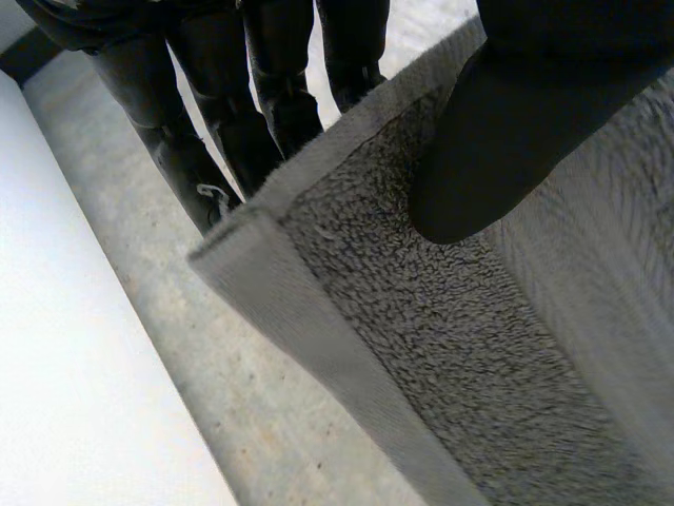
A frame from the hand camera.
Find the distance between point (341, 428) and the camera. In mm, please. No need to be exact. Digits only.
547
Checking: how far is point (248, 387) from my camera right now? In mm, please. No need to be exact. Digits only.
598
Tell me how far it is between point (229, 448) and point (341, 428). In mm, please. No need to be exact. Digits only.
168
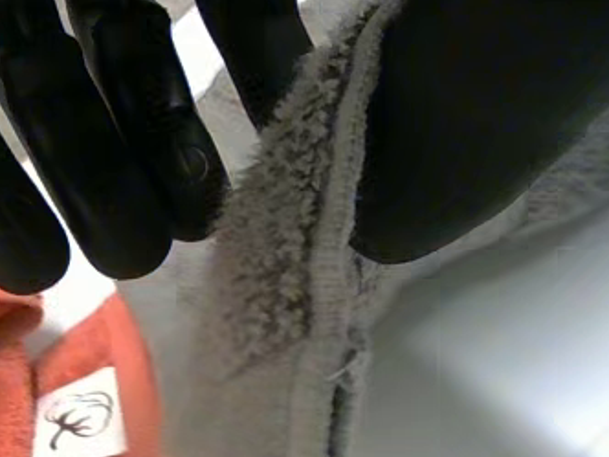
Find the distance between point (463, 279) and the camera. In mm, please. No need to be exact. Digits only.
209
Checking: how far is point (556, 406) from my camera right now? In mm, please. No need to be exact. Digits only.
171
Tell me how far it is between point (565, 237) and point (554, 452). In mm, please. No need to be exact. Digits only.
63
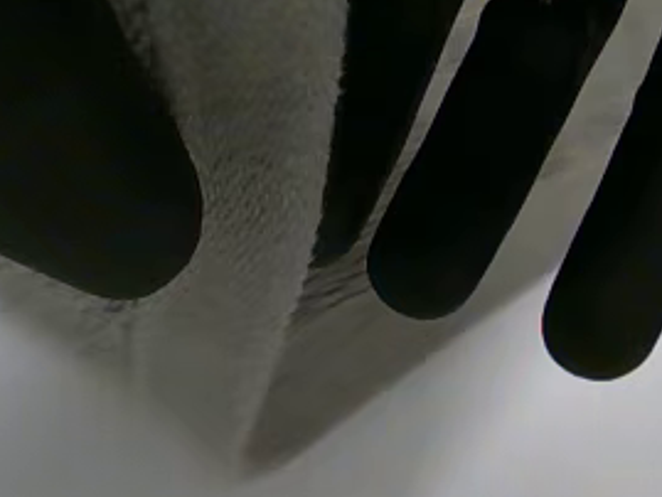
Find the distance between point (527, 439) and the camera. In mm, please. No need to be exact. Digits only.
231
Checking: how far is point (30, 343) from my camera right now? In mm, please. No need to be exact. Digits only.
194
Tell me how far it is between point (468, 323) and point (471, 434). In mm, please. No need to be exact. Digits only.
27
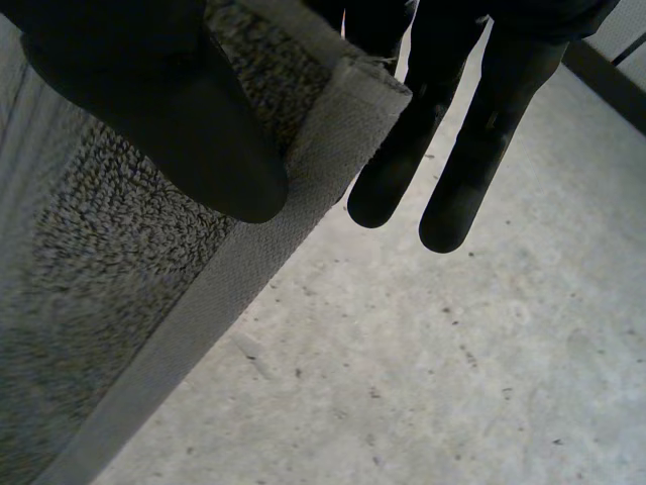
Find the distance between point (329, 232) and the camera. In mm, please. No need to be exact. Digits only.
768
